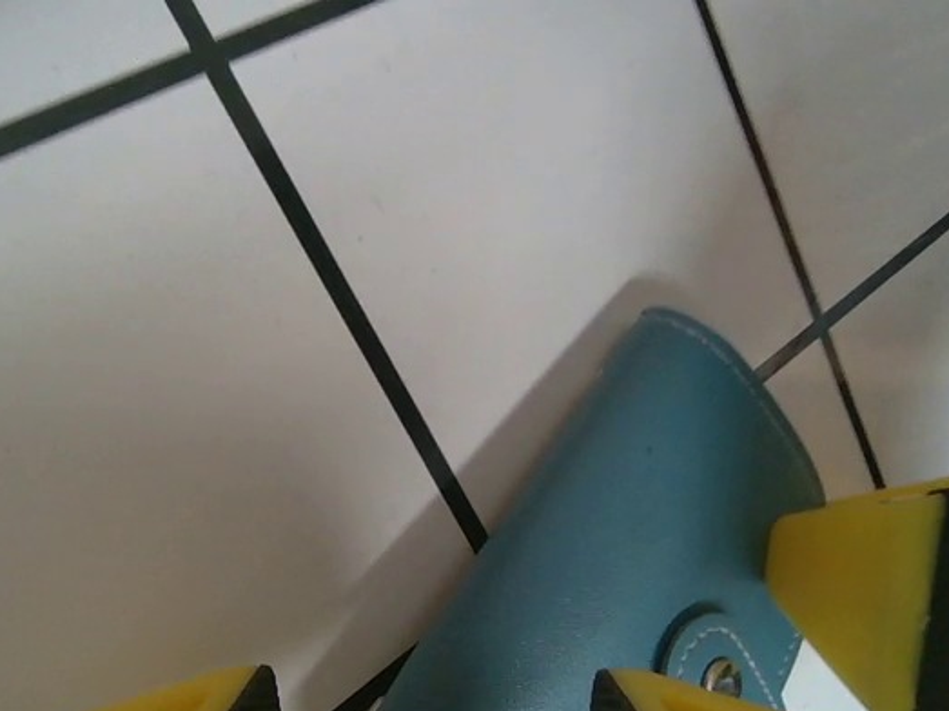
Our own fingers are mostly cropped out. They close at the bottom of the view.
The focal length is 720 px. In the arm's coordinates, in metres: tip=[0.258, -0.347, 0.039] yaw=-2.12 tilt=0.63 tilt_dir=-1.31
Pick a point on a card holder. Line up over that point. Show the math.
Card holder: pixel (610, 581)
Going straight down, the gripper lands at: (354, 640)
Error right in the picture ≈ 0.036 m
Error up in the picture ≈ 0.009 m
Picture right, in the arm's axes = (cos(yaw), sin(yaw)) = (cos(-2.12), sin(-2.12)) = (-0.522, -0.853)
Picture up, in the arm's axes = (-sin(yaw), cos(yaw)) = (0.853, -0.522)
Move = error right × picture right + error up × picture up = 0.036 × (-0.522, -0.853) + 0.009 × (0.853, -0.522) = (-0.011, -0.035) m
Target = tip + move = (0.258, -0.347) + (-0.011, -0.035) = (0.247, -0.382) m
Distance to move = √((-0.011)² + (-0.035)²) = 0.037 m
Lined up already (within 0.02 m)? 0.037 ≥ 0.02, so no
